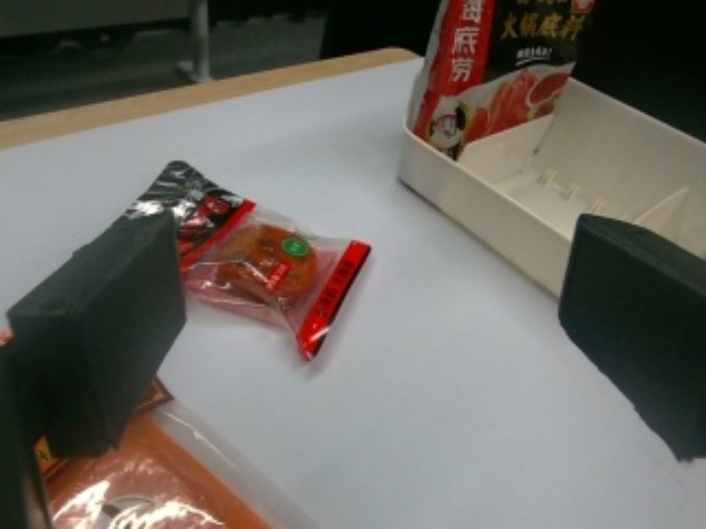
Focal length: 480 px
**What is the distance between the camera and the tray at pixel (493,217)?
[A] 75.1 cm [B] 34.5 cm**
B

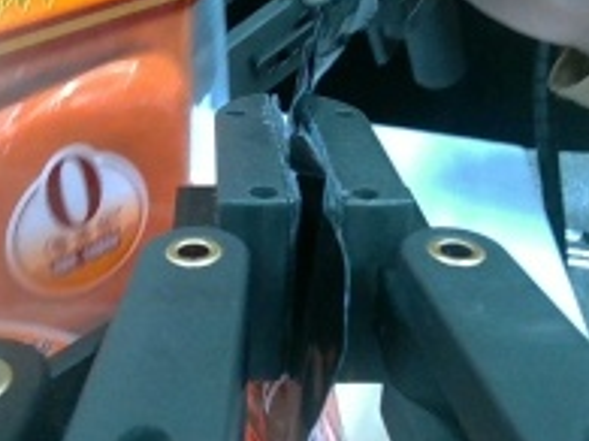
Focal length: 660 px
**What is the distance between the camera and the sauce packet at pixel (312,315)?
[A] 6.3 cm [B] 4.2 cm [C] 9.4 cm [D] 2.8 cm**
C

